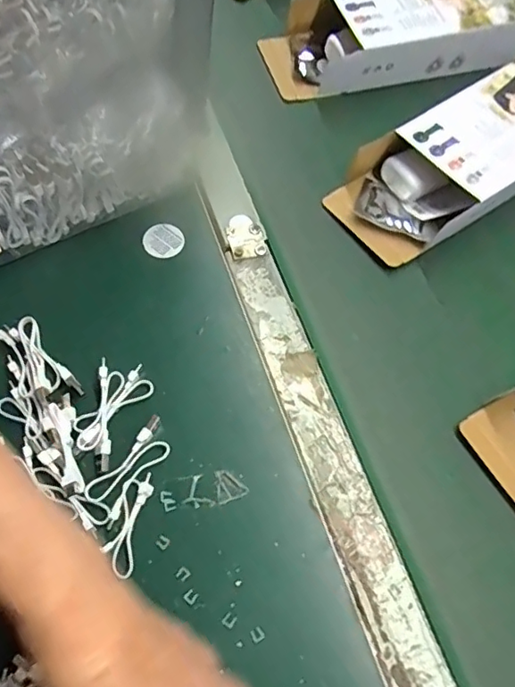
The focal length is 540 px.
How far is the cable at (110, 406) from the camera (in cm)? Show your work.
Edge pixels: (140, 365), (88, 453)
Real size ~ 7.3 cm
Apparent size = sqrt((140 - 88)**2 + (453 - 365)**2) = 102 px
Distance = focal length * real size / apparent size = 540 * 7.3 / 102 = 38.6 cm
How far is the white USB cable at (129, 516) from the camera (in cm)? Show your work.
Edge pixels: (150, 472), (123, 577)
Real size ~ 7.2 cm
Apparent size = sqrt((150 - 123)**2 + (577 - 472)**2) = 108 px
Distance = focal length * real size / apparent size = 540 * 7.2 / 108 = 36.0 cm
